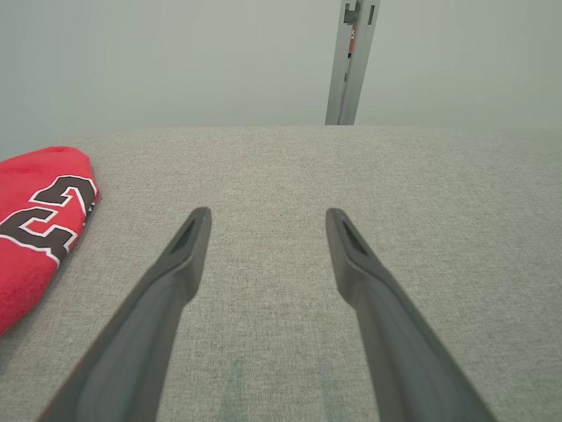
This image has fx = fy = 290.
Depth-wise, pixel column 322, row 316 or pixel column 191, row 285: which comes first?
Pixel column 191, row 285

Seen from the camera, which is farther off, pixel column 9, row 172 or pixel column 466, row 309?
Pixel column 9, row 172

is pixel column 448, row 213 closer than 40 centimeters to the camera
Yes

I need to know: is pixel column 372, row 335 over 12 centimeters from the camera?
No

Pixel column 406, row 150 — depth?
35.0 centimeters

How far apart are pixel column 191, row 285 and pixel column 406, row 150 in real space, point to point?
33.3 centimeters

